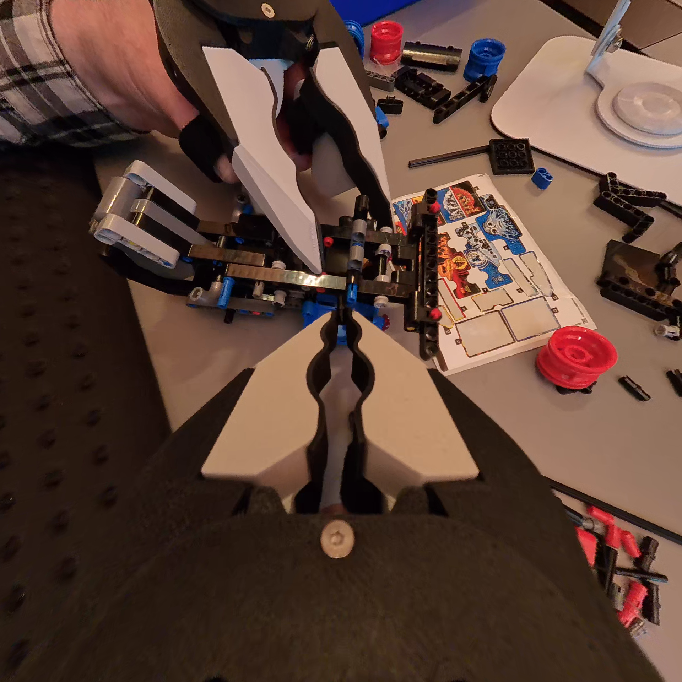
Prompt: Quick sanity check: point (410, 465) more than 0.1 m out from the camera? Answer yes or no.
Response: no

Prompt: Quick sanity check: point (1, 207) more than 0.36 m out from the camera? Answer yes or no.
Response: no

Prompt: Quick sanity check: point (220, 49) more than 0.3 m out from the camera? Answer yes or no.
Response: no

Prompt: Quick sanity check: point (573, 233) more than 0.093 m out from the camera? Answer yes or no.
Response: yes

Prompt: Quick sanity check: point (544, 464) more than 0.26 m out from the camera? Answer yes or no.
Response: no

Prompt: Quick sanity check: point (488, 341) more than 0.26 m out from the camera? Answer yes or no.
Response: no

